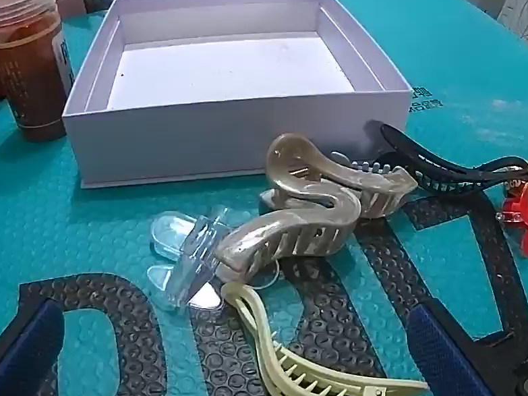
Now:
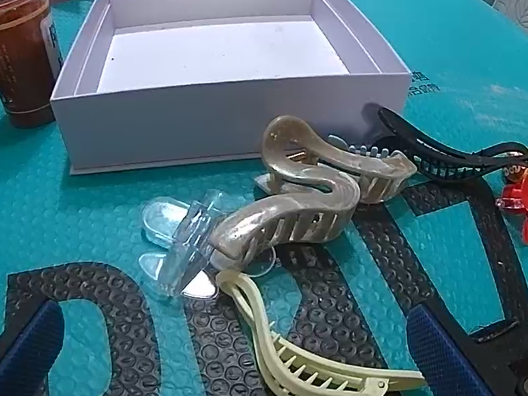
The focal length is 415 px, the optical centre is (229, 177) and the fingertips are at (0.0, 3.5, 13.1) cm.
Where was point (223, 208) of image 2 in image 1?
[228, 223]
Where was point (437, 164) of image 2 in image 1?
[438, 179]
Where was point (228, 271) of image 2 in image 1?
[233, 283]
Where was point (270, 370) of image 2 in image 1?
[271, 378]
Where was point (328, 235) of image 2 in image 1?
[330, 249]
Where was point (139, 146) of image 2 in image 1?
[148, 161]
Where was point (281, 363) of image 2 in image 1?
[282, 372]
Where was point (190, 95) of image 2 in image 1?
[197, 113]
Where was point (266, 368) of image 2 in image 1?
[267, 376]
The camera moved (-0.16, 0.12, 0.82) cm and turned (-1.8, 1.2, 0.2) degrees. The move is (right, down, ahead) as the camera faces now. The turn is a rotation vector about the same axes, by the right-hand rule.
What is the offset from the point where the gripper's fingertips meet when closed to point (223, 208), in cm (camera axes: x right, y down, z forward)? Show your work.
In image 1: (228, 223)
Lens distortion: small
With the camera's turn undone = (228, 223) rotated by (1.8, -1.2, -0.2) degrees = (219, 210)
Shift in x = 219 - 223 = -4 px, too small to triangulate
Depth by eye: about 23.6 cm
Right of the camera = (x - centre x) * depth / focal length = (223 - 229) * 23.6 / 415 = -0.3 cm
Down from the camera = (y - centre y) * depth / focal length = (208 - 177) * 23.6 / 415 = 1.8 cm
From the fingertips = (right, down, depth) - fingertips = (-0.3, 1.8, 23.6) - (0.0, 3.5, 13.1) = (-0.3, -1.7, 10.5) cm
Would the fingertips close on that exact spot? no
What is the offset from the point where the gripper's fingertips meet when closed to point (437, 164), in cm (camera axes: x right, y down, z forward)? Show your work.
In image 1: (438, 179)
Lens distortion: too large to triangulate
Depth by eye: about 24.0 cm
Right of the camera: about 13.2 cm
Down from the camera: about -0.8 cm
From the fingertips = (right, down, depth) - fingertips = (13.2, -0.8, 24.0) - (0.0, 3.5, 13.1) = (13.2, -4.3, 10.9) cm
Would the fingertips close on that exact spot? no
